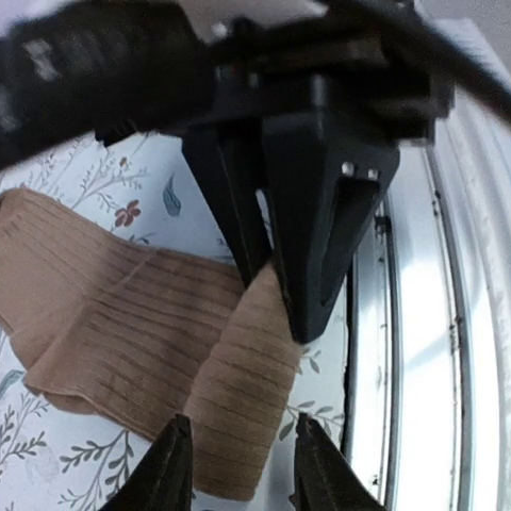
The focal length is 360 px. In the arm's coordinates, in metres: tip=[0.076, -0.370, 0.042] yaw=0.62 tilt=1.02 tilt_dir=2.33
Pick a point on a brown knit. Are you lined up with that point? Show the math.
Brown knit: at (132, 334)
Where the gripper would land if lowered vertically: (249, 435)
Gap right in the image ≈ -0.058 m
Gap up in the image ≈ 0.044 m
Image right, in the arm's axes = (cos(yaw), sin(yaw)) = (cos(0.62), sin(0.62)) = (0.814, 0.581)
Image up, in the arm's axes = (-sin(yaw), cos(yaw)) = (-0.581, 0.814)
Move = gap right × image right + gap up × image up = -0.058 × (0.814, 0.581) + 0.044 × (-0.581, 0.814) = (-0.073, 0.002) m
Target = tip + move = (0.076, -0.370) + (-0.073, 0.002) = (0.003, -0.368) m
Length of the move = √((-0.073)² + 0.002²) = 0.073 m
Lined up (within 0.02 m)? 0.073 ≥ 0.02, so no
